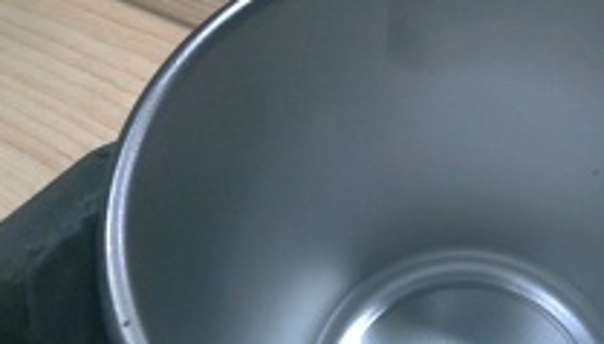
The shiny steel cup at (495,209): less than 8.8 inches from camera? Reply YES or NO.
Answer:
YES.
